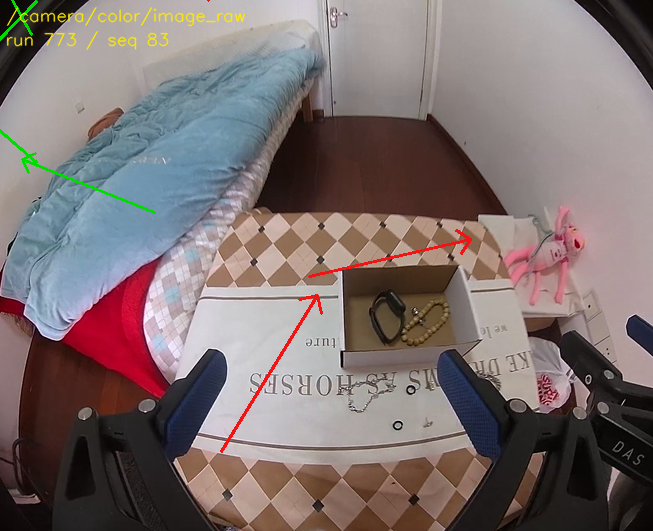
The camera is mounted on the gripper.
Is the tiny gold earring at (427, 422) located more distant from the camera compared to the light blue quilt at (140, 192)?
no

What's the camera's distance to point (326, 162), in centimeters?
149.9cm

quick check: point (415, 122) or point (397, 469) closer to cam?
point (397, 469)

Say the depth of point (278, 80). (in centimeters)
84.5cm

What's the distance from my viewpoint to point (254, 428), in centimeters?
28.0cm

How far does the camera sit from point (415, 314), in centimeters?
36.6cm

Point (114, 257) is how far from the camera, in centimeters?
32.5cm

